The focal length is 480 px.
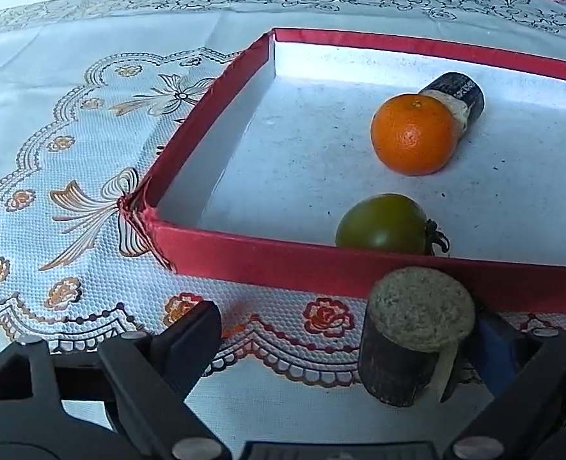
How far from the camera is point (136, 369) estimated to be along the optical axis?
8.4 cm

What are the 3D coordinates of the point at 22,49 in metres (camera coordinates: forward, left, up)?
(0.405, 0.267, 0.172)

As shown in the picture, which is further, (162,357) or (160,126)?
(160,126)

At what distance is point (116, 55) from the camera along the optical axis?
37.0 cm

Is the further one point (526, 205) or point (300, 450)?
point (526, 205)

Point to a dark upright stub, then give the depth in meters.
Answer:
[418, 345], 0.115 meters

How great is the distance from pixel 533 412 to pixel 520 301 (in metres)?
0.105

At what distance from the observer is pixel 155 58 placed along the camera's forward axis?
0.360 metres

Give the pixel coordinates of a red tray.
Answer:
(472,281)

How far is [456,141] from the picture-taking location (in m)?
0.222

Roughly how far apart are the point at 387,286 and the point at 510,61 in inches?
9.02

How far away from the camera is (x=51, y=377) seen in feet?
0.263

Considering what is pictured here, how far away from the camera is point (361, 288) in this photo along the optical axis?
0.168 meters

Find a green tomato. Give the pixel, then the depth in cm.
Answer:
(383, 224), 16.2 cm

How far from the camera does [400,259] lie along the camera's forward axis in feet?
0.487

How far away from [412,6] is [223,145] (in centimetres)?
33.9

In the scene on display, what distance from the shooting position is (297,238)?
20.3 cm

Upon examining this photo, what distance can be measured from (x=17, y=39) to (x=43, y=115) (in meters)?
0.219

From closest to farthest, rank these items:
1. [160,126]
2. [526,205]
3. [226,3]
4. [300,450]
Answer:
[300,450]
[526,205]
[160,126]
[226,3]

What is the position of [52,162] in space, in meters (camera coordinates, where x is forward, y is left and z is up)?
(0.254, 0.135, 0.037)
